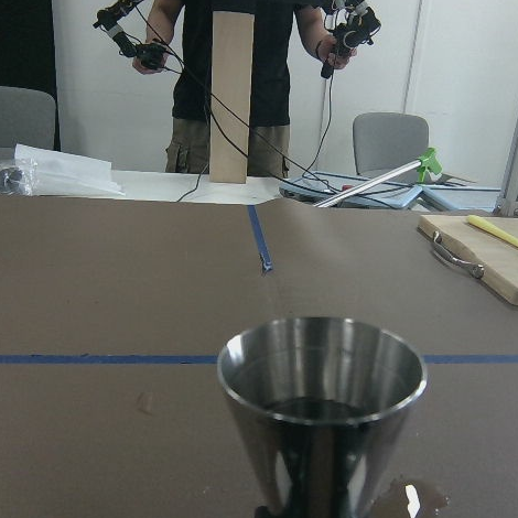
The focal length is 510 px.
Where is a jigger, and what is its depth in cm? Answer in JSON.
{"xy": [323, 389], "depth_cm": 19.9}
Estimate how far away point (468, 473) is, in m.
0.259
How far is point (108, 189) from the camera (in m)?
1.111
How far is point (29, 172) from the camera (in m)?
0.964
